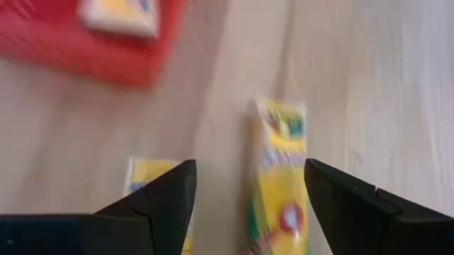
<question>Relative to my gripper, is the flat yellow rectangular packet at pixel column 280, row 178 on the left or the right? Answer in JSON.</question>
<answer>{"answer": "right"}</answer>
